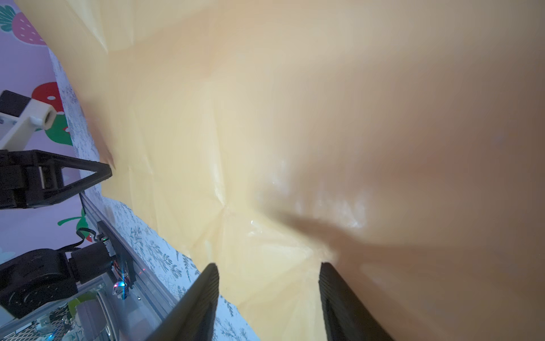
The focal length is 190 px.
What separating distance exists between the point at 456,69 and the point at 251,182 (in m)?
0.10

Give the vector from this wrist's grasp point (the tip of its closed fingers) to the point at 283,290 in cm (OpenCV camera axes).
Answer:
(0.9, 2.7, 3.4)

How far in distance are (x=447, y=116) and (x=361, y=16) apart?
0.147 ft

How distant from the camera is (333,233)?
98 millimetres

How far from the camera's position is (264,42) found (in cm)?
9.4

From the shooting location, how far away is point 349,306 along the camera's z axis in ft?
0.22

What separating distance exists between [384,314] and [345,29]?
0.389 feet

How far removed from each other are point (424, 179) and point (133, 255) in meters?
0.45

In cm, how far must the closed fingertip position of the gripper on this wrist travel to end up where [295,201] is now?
3.8

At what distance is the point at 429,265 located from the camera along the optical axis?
0.246 feet

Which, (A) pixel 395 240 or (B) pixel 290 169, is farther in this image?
(B) pixel 290 169

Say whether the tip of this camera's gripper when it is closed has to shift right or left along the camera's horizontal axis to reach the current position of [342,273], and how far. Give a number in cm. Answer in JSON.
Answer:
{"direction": "right", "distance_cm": 3.7}

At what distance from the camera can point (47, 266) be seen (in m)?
0.32

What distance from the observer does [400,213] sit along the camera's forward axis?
0.08m

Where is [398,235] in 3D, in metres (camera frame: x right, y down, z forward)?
(0.054, 0.026, 0.080)

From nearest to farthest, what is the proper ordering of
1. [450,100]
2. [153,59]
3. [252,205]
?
[450,100] → [252,205] → [153,59]

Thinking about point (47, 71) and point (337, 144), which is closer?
point (337, 144)

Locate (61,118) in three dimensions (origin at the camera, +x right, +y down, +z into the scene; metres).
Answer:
(-0.589, -0.128, 0.540)

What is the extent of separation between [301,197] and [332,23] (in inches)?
2.95

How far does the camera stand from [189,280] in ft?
0.72

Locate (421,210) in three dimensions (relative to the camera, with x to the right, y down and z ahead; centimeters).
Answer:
(5.8, 1.6, 7.3)

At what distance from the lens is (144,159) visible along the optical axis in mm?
218

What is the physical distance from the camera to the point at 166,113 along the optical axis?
0.529 ft

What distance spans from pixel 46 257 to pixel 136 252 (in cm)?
14.7

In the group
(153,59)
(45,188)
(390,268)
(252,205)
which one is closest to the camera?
(390,268)

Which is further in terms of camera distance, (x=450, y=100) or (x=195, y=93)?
(x=195, y=93)

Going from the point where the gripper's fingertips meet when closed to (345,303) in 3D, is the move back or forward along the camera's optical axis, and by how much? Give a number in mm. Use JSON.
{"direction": "back", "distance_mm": 27}
